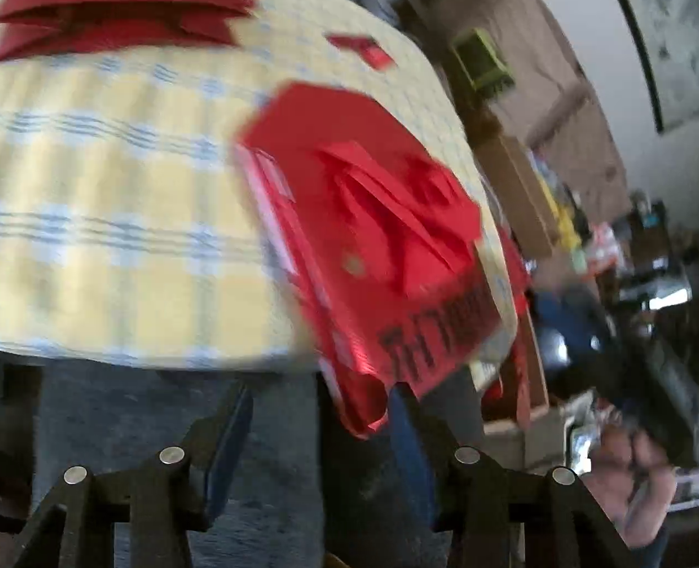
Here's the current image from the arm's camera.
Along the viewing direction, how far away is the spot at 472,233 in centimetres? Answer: 19.8 centimeters
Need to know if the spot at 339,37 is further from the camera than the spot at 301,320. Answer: Yes
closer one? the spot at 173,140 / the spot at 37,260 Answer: The spot at 37,260
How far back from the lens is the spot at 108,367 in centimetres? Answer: 12.3 centimeters
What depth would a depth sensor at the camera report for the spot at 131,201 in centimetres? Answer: 10.4 centimeters
